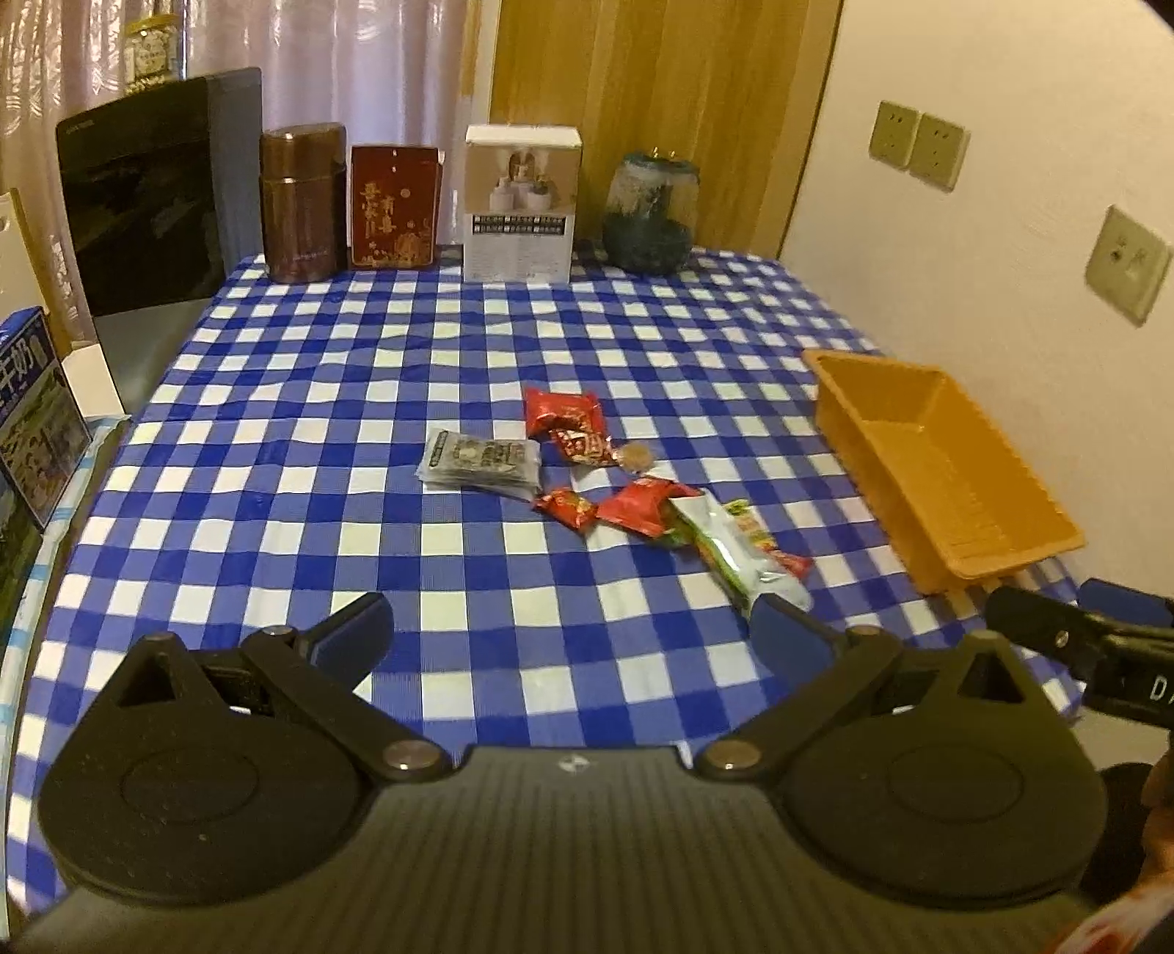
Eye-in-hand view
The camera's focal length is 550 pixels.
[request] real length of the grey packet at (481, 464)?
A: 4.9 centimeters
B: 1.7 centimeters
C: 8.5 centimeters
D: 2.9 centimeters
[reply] C
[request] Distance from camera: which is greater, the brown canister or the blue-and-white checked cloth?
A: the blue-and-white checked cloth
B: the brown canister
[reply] B
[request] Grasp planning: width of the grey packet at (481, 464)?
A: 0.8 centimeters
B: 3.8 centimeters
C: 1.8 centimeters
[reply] B
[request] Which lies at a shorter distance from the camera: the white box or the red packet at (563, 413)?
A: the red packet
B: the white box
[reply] A
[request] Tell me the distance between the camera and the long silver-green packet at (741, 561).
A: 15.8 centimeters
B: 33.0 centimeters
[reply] B
